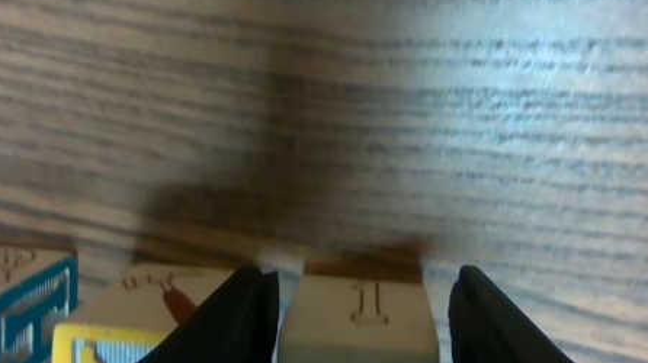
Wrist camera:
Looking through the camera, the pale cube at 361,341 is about 8.7 cm away.
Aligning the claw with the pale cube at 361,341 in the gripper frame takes 0.4 cm to the right and 0.1 cm down.
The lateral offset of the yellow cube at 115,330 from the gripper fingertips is 4.3 cm to the left.
